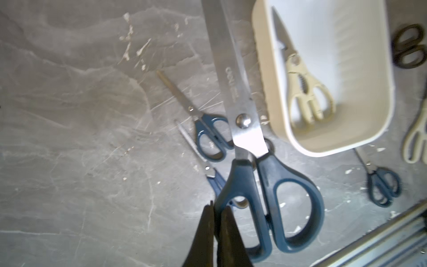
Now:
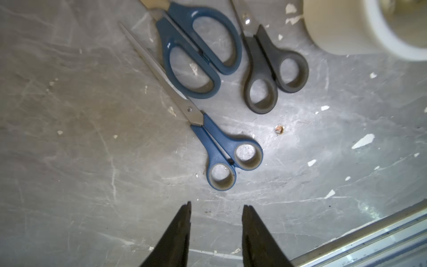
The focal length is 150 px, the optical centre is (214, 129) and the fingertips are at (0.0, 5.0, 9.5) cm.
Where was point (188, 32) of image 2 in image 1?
[210, 127]
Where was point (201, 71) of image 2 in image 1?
[216, 146]
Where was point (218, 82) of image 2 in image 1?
[225, 152]
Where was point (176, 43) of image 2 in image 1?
[203, 132]
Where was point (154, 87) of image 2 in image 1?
[188, 153]
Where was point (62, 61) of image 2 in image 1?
[138, 137]
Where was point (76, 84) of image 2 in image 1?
[143, 150]
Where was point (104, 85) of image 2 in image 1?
[159, 152]
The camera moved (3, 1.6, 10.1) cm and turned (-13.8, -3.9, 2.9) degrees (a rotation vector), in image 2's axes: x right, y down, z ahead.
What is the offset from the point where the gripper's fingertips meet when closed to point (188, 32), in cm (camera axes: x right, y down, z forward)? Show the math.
Match in image 1: (210, 127)
Lens distortion: small, but non-square pixels can throw off triangulation
Depth by eye ≈ 11.9 cm
Right of the camera ≈ -2.1 cm
Down from the camera ≈ -7.3 cm
From the fingertips = (right, down, depth) - fingertips = (-2.1, -7.3, 11.9) - (0.0, 5.0, 9.5) = (-2.1, -12.3, 2.4) cm
Would closing now pinch that exact spot? no
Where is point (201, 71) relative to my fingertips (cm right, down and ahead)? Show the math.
Match in image 1: (216, 146)
Lens distortion: small, but non-square pixels can throw off triangulation
Depth by eye ≈ 13.7 cm
Right of the camera ≈ -1.2 cm
Down from the camera ≈ -5.0 cm
From the fingertips = (right, down, depth) - fingertips = (-1.2, -5.0, 13.7) - (0.0, 5.0, 9.5) = (-1.2, -10.0, 4.2) cm
Would closing now pinch that exact spot? no
